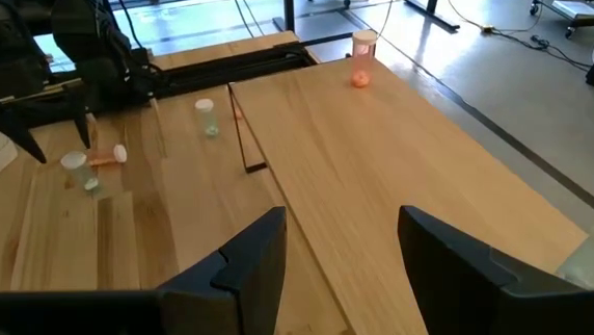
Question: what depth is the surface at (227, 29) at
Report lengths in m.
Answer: It's 2.844 meters away.

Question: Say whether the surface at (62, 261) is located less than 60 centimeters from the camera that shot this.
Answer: Yes

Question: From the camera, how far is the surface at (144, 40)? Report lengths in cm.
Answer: Roughly 274.4 centimeters.

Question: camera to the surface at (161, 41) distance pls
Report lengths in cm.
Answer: 272.7 centimeters.

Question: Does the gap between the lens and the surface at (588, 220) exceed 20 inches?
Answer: Yes

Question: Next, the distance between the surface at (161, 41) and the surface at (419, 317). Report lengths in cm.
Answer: Best guess: 298.1 centimeters.

